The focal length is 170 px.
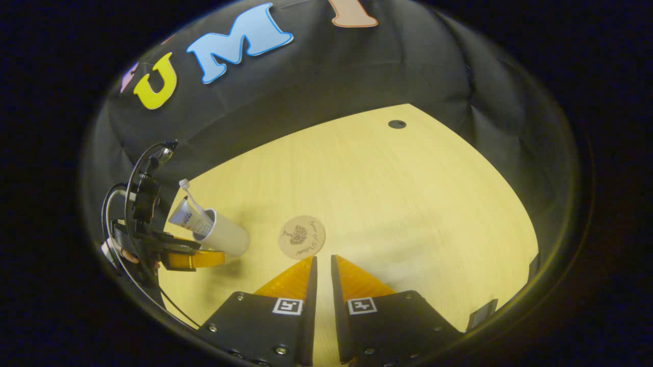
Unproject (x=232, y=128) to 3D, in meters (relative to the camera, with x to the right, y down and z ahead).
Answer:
(-0.358, -0.318, 0.539)

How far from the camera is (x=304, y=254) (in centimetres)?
28.8

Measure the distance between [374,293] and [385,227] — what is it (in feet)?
0.679

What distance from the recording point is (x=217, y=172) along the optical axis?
0.628 m

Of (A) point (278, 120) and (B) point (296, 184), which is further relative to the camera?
(A) point (278, 120)

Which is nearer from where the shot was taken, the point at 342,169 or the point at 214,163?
the point at 342,169

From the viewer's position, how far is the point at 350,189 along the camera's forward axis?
0.358 meters

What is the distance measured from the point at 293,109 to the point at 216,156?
1.426ft

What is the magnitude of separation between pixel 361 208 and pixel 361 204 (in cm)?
1.2

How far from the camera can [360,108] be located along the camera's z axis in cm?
53.8

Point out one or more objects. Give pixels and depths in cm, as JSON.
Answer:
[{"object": "coaster", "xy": [301, 236], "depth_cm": 31.6}]

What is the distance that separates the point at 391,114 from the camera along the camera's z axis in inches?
20.14

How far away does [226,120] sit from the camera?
49.8 centimetres

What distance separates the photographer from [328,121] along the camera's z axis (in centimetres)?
57.9

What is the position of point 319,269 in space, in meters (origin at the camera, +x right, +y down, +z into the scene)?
(-0.006, 0.135, 0.264)

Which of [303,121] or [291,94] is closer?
[291,94]

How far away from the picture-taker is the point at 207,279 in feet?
0.999

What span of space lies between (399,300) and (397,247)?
0.195 metres
